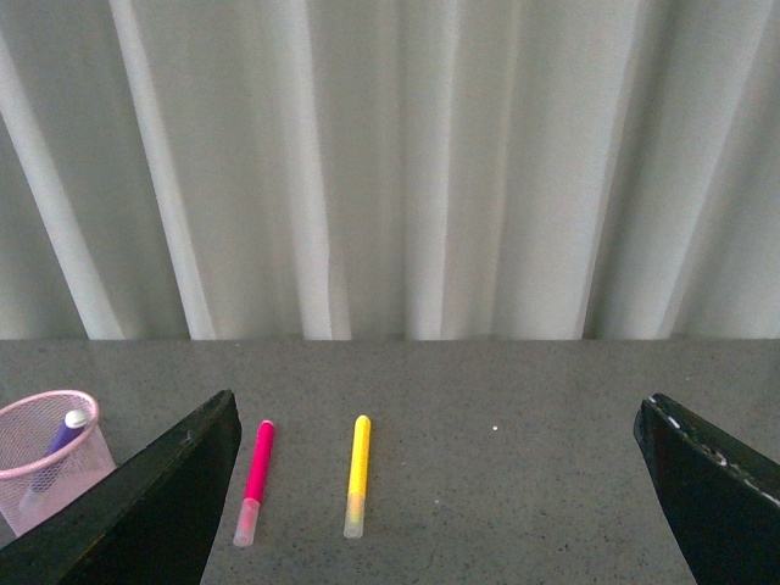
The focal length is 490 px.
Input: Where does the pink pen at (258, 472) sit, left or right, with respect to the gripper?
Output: left
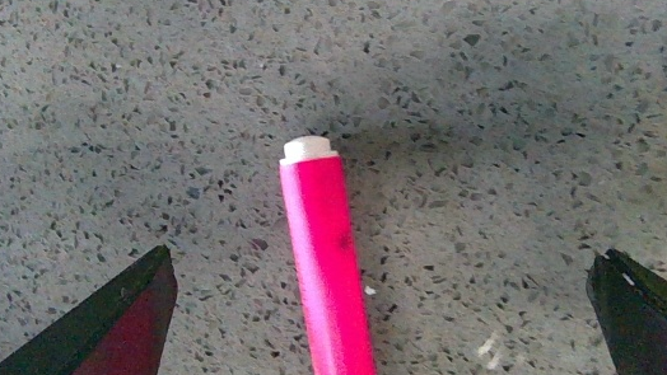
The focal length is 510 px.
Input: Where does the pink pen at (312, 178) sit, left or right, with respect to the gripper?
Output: left
